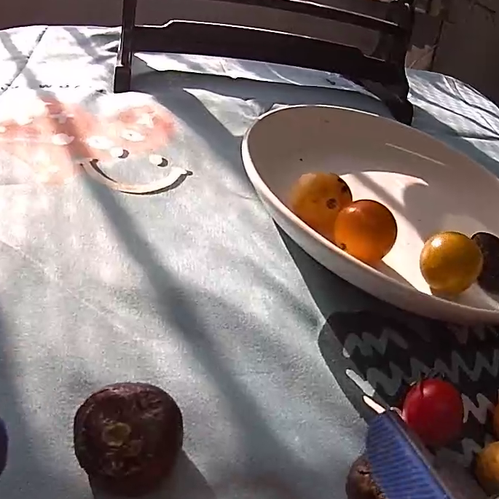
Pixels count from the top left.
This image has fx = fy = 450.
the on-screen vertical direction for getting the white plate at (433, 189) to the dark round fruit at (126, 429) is down
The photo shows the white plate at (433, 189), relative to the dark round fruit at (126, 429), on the right.
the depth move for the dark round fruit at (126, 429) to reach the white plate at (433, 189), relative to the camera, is farther
